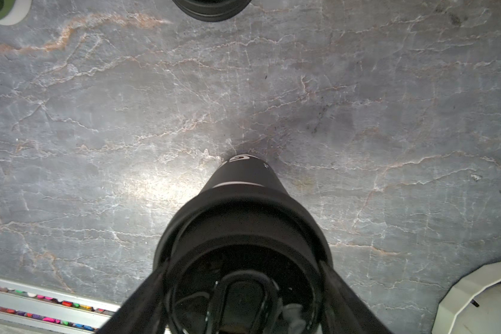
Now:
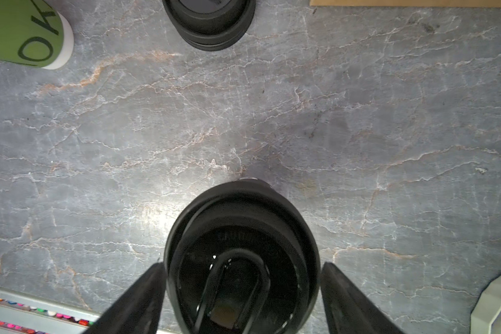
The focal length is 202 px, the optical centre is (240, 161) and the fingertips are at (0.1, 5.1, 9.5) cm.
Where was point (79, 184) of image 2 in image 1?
[52, 167]
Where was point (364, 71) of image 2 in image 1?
[379, 63]
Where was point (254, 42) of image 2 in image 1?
[260, 15]
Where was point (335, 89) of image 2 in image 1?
[345, 81]
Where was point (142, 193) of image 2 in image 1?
[126, 180]
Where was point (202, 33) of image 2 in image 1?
out of view
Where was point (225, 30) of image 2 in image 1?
out of view
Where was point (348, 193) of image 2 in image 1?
[344, 192]
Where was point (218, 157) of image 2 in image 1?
[211, 147]
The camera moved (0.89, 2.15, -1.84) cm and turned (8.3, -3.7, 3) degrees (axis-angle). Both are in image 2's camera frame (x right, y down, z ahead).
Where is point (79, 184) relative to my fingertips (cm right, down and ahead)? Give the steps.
Match in image 1: (52, 167)
Lens distortion: small
With the camera's turn undone = (52, 167) rotated by (-8.3, 3.7, -3) degrees = (73, 205)
Disparity in y = 205 − 184 = 21 px
Pixels from centre = 205 − 161 = 44 px
Depth = (focal length × move down − pixels from centre × move ahead) ÷ disparity = (202 × 2.15 − 44 × (-1.84)) ÷ 21 = (434.3 − (-80.96)) ÷ 21 = 515.26 ÷ 21 = 24.5 cm
Right of the camera = (x − centre x) × depth ÷ focal length = (79 − 240) × 24.5 ÷ 202 = -19.5 cm
Down from the camera = (y − centre y) × depth ÷ focal length = (184 − 161) × 24.5 ÷ 202 = 2.8 cm
Offset = (right, down, depth) − fingertips = (-19.5, 2.8, 24.5) − (0.1, 5.1, 9.5) = (-19.6, -2.3, 15.0) cm
Between the fingers? no
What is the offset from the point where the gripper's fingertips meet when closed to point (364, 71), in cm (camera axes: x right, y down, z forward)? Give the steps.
Match in image 1: (379, 63)
Lens distortion: small, but non-square pixels can throw off triangulation
Depth by eye ≈ 20.1 cm
Right of the camera ≈ 12.3 cm
Down from the camera ≈ -8.4 cm
Offset = (right, down, depth) − fingertips = (12.3, -8.4, 20.1) − (0.1, 5.1, 9.5) = (12.2, -13.5, 10.6) cm
Between the fingers? no
